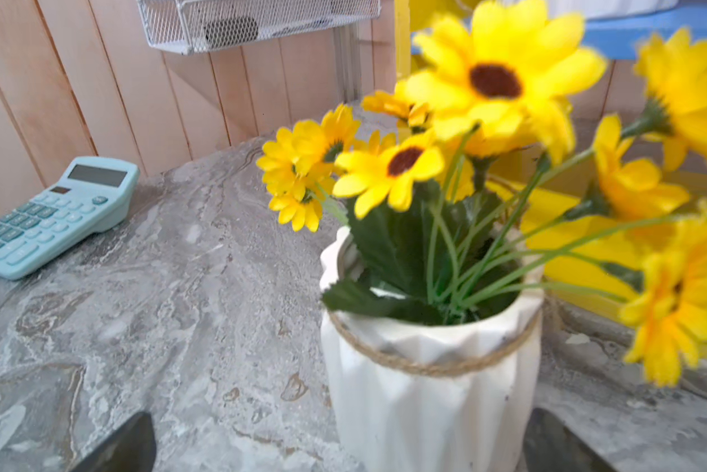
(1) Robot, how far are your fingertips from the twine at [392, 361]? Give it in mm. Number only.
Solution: 34
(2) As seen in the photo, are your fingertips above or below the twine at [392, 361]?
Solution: below
